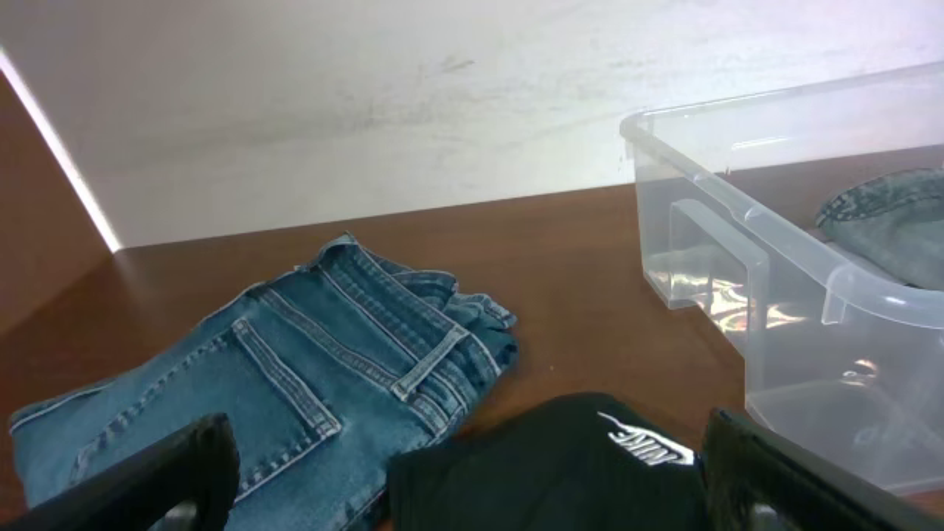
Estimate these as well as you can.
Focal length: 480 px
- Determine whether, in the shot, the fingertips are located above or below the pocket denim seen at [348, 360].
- Below.
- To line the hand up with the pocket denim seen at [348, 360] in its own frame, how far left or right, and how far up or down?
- Left: 3.4 in, down: 5.2 in.
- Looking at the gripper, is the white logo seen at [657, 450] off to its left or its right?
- Right.
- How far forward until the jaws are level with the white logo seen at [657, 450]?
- 3.5 in.
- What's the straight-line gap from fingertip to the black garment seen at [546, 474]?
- 6.1 in.
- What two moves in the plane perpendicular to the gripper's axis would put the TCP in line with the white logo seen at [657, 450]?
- Right: 3.4 in, down: 4.0 in.
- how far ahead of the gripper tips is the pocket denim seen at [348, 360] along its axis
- 7.8 in.
